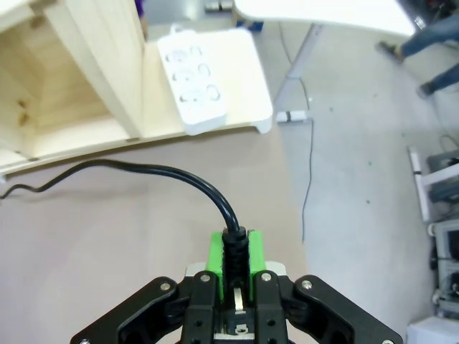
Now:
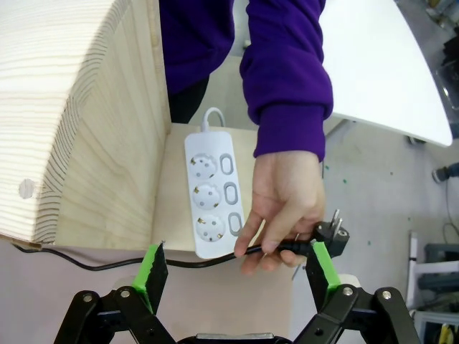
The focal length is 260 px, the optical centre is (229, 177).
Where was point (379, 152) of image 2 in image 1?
[358, 77]
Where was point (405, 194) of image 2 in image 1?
[394, 112]
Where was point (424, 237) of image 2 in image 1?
[423, 150]
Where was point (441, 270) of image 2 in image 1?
[447, 175]
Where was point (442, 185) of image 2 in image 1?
[429, 100]
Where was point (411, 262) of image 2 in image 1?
[416, 176]
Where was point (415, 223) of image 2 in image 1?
[411, 138]
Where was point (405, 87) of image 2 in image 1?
out of view
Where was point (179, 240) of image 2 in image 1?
[169, 125]
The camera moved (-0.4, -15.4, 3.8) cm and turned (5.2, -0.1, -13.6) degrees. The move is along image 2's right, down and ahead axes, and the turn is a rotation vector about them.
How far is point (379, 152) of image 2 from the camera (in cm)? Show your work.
Match in image 1: (358, 77)
Lens distortion: too large to triangulate
Depth ≈ 160.3 cm
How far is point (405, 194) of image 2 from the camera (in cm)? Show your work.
Match in image 1: (394, 112)
Lens distortion: too large to triangulate
Depth ≈ 153.6 cm
